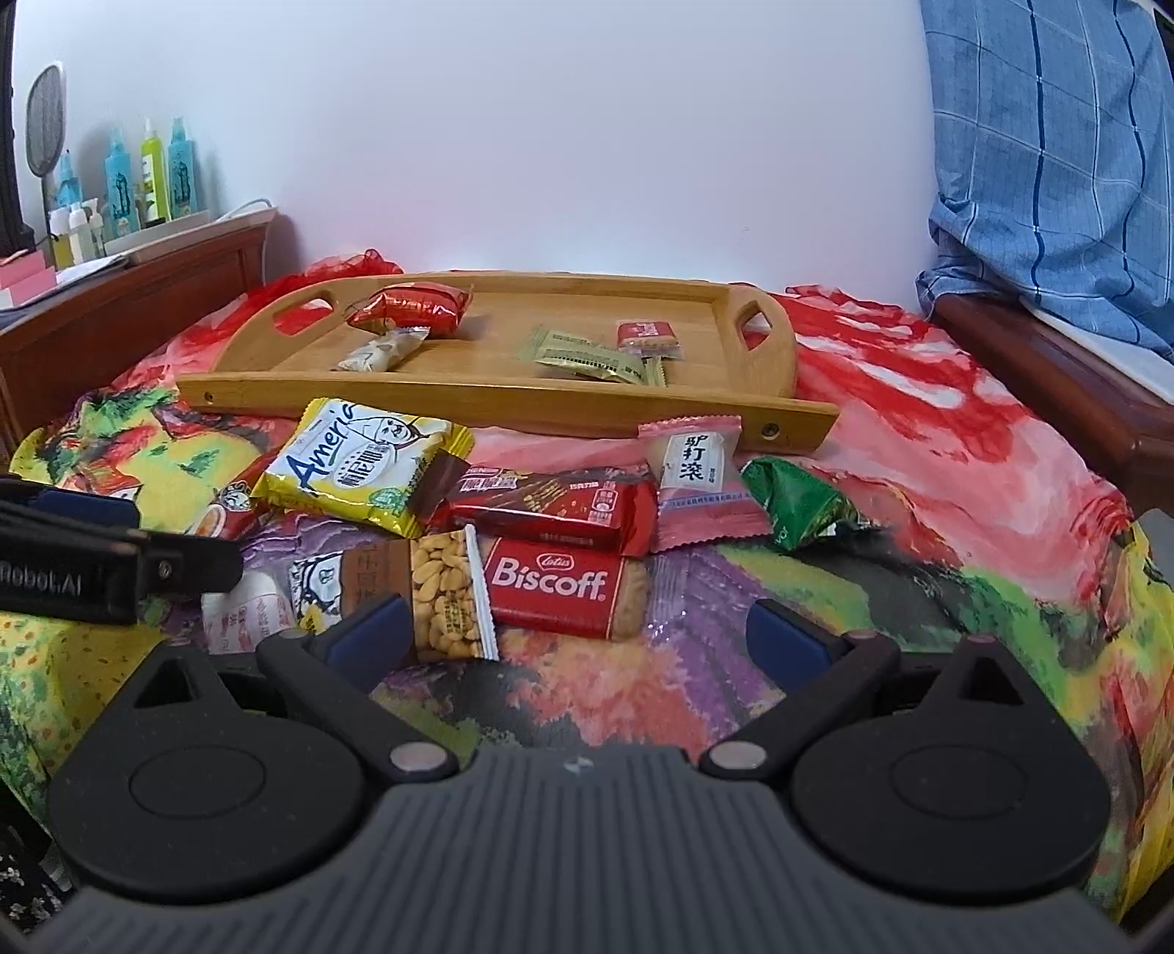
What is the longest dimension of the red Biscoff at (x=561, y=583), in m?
0.054 m end to end.

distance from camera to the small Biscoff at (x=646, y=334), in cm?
33.2 cm from the camera.

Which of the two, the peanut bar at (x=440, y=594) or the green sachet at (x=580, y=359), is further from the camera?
The green sachet is the more distant one.

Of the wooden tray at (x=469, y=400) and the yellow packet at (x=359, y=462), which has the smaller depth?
The yellow packet, by the look of it.

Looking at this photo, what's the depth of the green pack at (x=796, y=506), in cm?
Somewhere near 19.3 cm.

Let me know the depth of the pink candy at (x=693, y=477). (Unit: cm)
The camera is 20.4 cm from the pink candy at (x=693, y=477).

